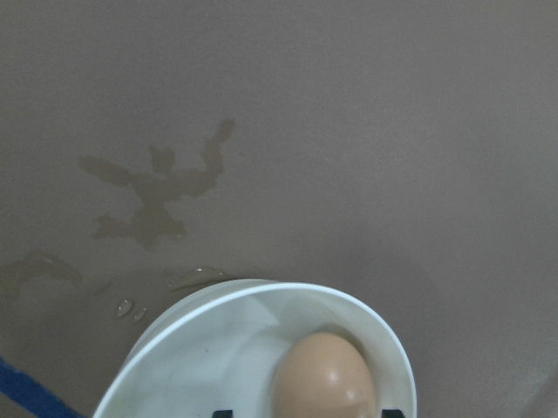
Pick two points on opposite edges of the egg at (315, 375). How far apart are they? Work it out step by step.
Physical size ~ 3.9 cm
Edge pixels: (275, 375), (370, 375)
Size in the image = 370 - 275 = 95 px
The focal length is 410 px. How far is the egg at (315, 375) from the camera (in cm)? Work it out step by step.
Distance = focal length * physical size / size in the image = 410 * 3.9 / 95 = 16.8 cm
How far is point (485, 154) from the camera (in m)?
0.220
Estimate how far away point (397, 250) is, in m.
0.206
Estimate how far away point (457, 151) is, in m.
0.212
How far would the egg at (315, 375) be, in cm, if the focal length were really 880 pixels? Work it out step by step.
Distance = focal length * physical size / size in the image = 880 * 3.9 / 95 = 36.1 cm
